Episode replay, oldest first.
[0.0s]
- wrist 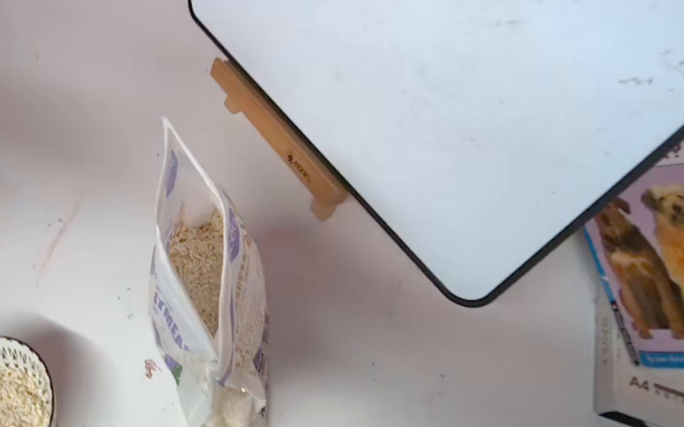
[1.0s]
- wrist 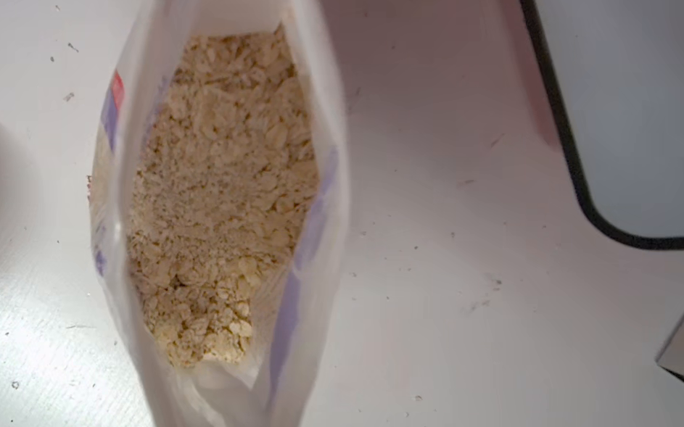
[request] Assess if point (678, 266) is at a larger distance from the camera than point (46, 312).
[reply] Yes
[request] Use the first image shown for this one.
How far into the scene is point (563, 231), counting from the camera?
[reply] About 0.358 m
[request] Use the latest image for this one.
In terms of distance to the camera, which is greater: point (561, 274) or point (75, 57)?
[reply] Point (561, 274)
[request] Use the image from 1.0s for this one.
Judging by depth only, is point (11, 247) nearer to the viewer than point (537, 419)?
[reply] Yes
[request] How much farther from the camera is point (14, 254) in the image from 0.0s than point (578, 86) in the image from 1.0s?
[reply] 0.150 m
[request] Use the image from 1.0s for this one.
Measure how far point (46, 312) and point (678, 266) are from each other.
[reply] About 0.373 m
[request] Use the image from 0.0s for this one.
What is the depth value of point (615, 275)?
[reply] About 0.474 m
